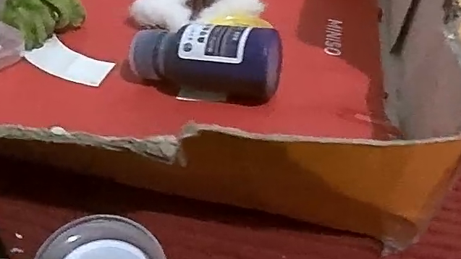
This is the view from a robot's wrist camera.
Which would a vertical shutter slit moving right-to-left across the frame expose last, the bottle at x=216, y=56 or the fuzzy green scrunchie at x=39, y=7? the fuzzy green scrunchie
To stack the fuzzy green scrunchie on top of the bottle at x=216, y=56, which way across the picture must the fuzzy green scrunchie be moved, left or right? right
